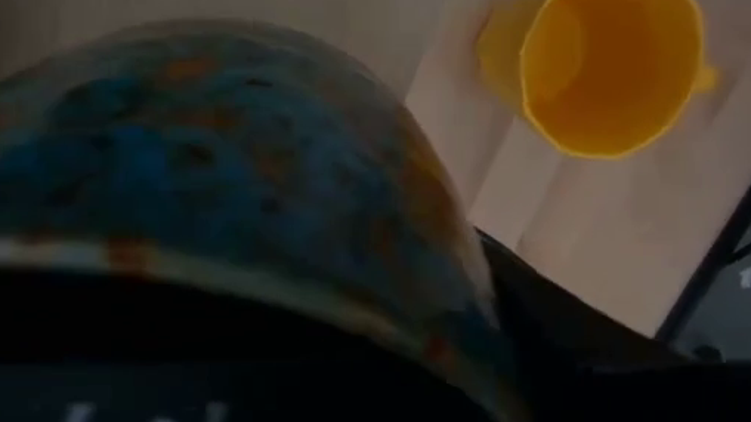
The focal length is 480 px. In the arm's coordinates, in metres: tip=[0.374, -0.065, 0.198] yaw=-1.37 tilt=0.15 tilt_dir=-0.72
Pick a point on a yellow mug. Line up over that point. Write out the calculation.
Yellow mug: pixel (590, 46)
Spot straight below the gripper: (376, 131)
Gap right in the picture ≈ 0.132 m
Gap up in the picture ≈ 0.052 m
Picture right, in the arm's axes = (cos(yaw), sin(yaw)) = (cos(-1.37), sin(-1.37)) = (0.199, -0.980)
Picture up, in the arm's axes = (-sin(yaw), cos(yaw)) = (0.980, 0.199)
Move = gap right × picture right + gap up × picture up = 0.132 × (0.199, -0.980) + 0.052 × (0.980, 0.199) = (0.077, -0.119) m
Target = tip + move = (0.374, -0.065) + (0.077, -0.119) = (0.451, -0.184) m
Distance to move = √(0.077² + (-0.119)²) = 0.142 m
Already lined up (within 0.02 m)? 0.142 ≥ 0.02, so no
